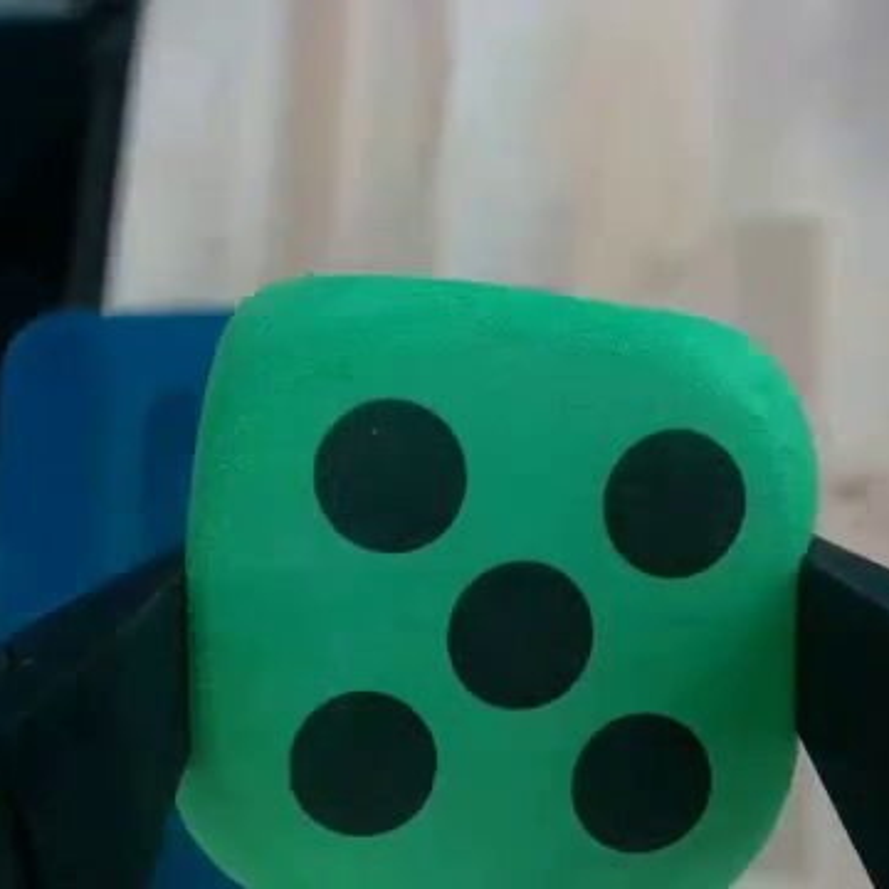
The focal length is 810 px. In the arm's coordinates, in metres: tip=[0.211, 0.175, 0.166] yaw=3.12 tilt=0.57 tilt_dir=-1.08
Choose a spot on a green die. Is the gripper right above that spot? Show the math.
Green die: pixel (507, 482)
Spot straight below the gripper: (505, 577)
Offset right in the image ≈ 0.005 m
Offset up in the image ≈ 0.011 m
Image right, in the arm's axes = (cos(yaw), sin(yaw)) = (cos(3.12), sin(3.12)) = (-1.000, 0.022)
Image up, in the arm's axes = (-sin(yaw), cos(yaw)) = (-0.022, -1.000)
Move = offset right * image right + offset up * image up = 0.005 * (-1.000, 0.022) + 0.011 * (-0.022, -1.000) = (-0.005, -0.011) m
New position = tip + move = (0.211, 0.175) + (-0.005, -0.011) = (0.206, 0.164) m
Distance to move = sqrt((-0.005)^2 + (-0.011)^2) = 0.012 m
Lined up (within 0.02 m)? 0.012 < 0.02, so yes
